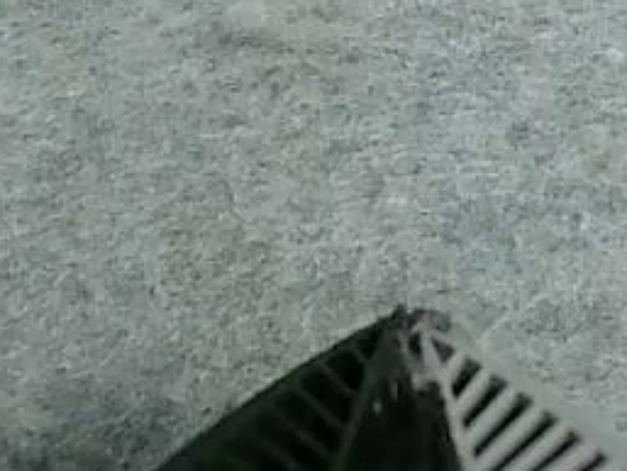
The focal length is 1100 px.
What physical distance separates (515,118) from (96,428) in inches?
4.75

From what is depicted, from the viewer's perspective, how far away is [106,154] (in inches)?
10.80

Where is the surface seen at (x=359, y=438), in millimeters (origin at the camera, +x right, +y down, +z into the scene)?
(5, 20, 110)

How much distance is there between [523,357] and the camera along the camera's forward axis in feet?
0.726

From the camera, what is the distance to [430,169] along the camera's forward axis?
0.851 feet

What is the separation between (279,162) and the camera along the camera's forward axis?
0.266 m

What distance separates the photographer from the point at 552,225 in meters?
0.244

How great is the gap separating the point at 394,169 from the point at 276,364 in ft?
0.194

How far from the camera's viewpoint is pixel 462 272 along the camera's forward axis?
0.238 m

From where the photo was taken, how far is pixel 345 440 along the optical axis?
10.8 centimetres

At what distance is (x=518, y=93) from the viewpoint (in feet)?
0.899

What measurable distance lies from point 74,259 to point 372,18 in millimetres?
104

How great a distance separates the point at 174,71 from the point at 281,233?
0.066 m

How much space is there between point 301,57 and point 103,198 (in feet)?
0.212

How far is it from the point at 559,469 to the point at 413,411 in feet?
0.073

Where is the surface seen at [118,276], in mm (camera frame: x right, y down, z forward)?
(-42, 9, 248)

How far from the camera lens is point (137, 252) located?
25.2 cm

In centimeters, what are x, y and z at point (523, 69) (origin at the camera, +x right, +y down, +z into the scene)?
(5.4, -4.3, 28.0)
